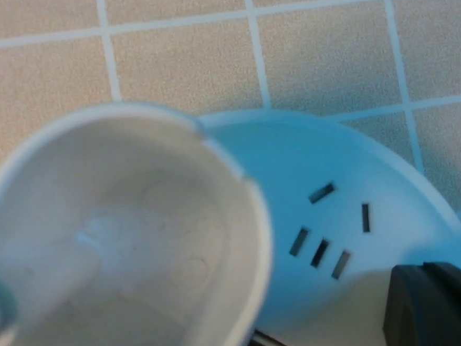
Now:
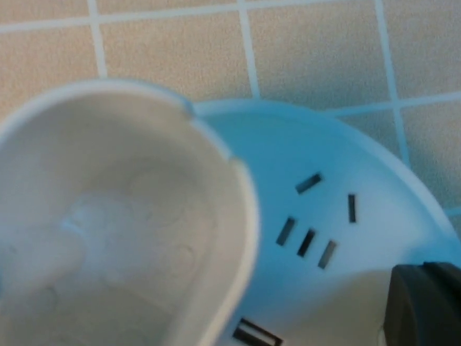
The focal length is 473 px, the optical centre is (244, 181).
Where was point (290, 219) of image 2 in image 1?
[303, 229]
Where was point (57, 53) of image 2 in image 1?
[69, 65]
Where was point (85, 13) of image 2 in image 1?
[96, 24]
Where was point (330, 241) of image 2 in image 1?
[344, 251]
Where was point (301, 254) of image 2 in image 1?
[314, 264]
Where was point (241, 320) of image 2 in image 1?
[254, 332]
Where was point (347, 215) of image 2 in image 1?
[361, 224]
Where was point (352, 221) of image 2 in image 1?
[366, 231]
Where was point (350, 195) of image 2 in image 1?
[364, 204]
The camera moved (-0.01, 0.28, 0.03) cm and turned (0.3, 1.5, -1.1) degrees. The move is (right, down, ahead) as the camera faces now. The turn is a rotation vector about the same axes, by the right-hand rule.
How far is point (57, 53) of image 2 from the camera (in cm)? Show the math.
Match in image 1: (69, 65)
Lens distortion: small
With the camera's turn undone = (69, 65) rotated by (-0.3, -1.5, 1.1) degrees = (57, 63)
Disparity in y = 63 − 53 = 10 px
Pixels from centre = 63 − 181 = -118 px
Depth = (focal length × move down − pixels from centre × move ahead) ÷ disparity = (473 × 0.28 − (-118) × 0.03) ÷ 10 = (132.44 − (-3.54)) ÷ 10 = 135.98 ÷ 10 = 13.6 cm
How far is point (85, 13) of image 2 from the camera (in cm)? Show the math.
Match in image 1: (96, 24)
Lens distortion: small
With the camera's turn undone = (96, 24) rotated by (-0.3, -1.5, 1.1) degrees = (86, 22)
Disparity in y = 22 − 13 = 9 px, too small to triangulate
Depth by eye ≈ 14.6 cm
